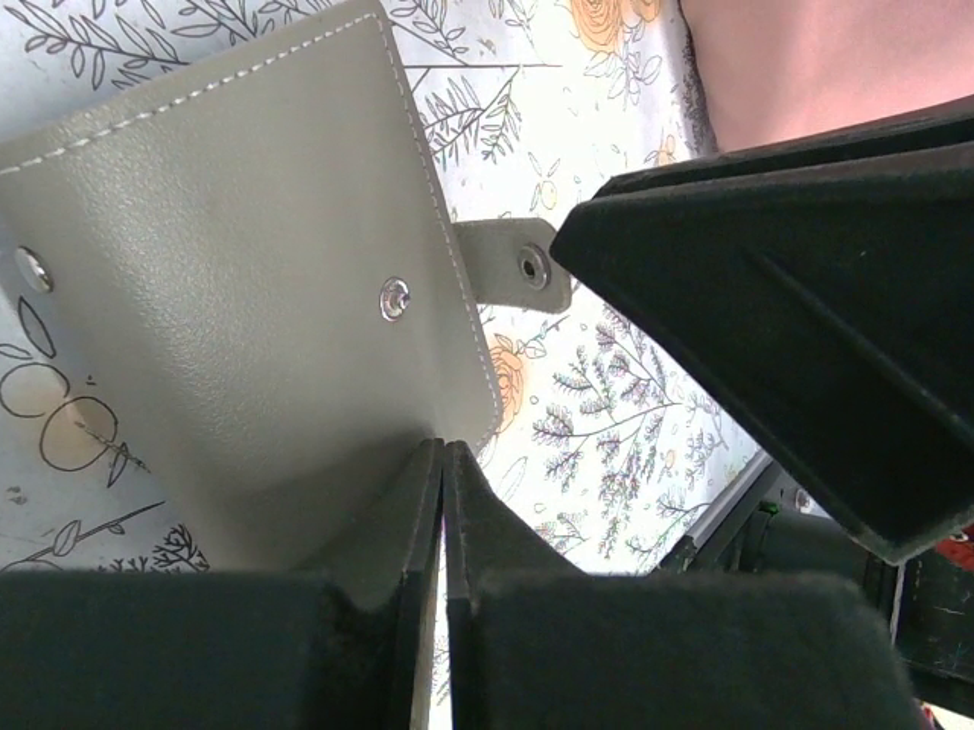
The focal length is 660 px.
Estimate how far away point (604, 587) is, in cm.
3.4
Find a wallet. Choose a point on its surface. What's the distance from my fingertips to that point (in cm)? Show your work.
Where the fingertips would meet: pixel (444, 454), depth ≈ 14.9 cm
Wallet: pixel (232, 274), depth ≈ 10.3 cm
Ahead = object depth − fingertip depth = 10.3 − 14.9 = -4.6 cm
Right of the fingertips ≈ -3.3 cm
Down from the fingertips ≈ -3.4 cm
Straight-line distance = √(ahead² + right² + down²) = √((-4.6)² + (-3.3)² + (-3.4)²) = 6.6 cm
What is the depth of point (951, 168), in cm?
8.6
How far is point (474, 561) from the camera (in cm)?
8.1
